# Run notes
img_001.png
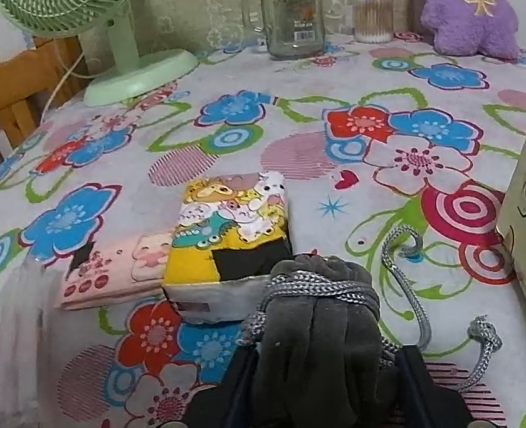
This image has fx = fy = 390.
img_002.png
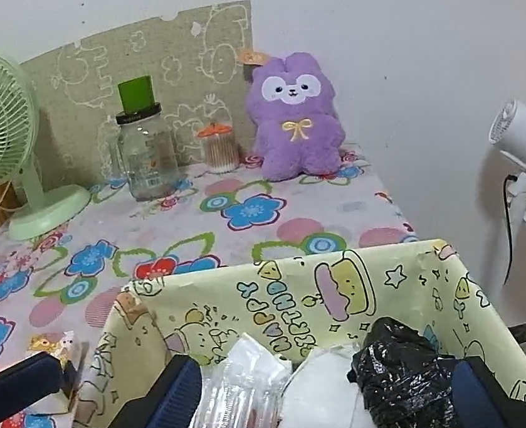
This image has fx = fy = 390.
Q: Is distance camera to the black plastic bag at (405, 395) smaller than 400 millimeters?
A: yes
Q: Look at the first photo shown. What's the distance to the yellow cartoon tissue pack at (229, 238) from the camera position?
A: 158 millimeters from the camera.
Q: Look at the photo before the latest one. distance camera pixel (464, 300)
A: It's roughly 140 millimeters from the lens.
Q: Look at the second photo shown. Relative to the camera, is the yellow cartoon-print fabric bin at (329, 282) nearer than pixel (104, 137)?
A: yes
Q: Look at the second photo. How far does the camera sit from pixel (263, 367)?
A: Its depth is about 209 millimeters.
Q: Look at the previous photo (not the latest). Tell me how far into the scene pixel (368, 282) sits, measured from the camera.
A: Close to 118 millimeters.
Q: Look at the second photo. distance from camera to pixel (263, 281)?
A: Depth: 213 millimeters.
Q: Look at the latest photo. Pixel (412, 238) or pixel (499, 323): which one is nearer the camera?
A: Should be pixel (499, 323).
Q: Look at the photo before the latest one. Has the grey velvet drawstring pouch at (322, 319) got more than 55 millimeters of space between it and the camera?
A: yes
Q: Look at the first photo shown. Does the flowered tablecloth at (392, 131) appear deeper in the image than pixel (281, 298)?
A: yes
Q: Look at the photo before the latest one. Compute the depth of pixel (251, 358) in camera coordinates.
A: The camera is 106 millimeters from pixel (251, 358).
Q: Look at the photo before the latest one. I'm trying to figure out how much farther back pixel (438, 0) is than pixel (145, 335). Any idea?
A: It's 244 millimeters deeper.
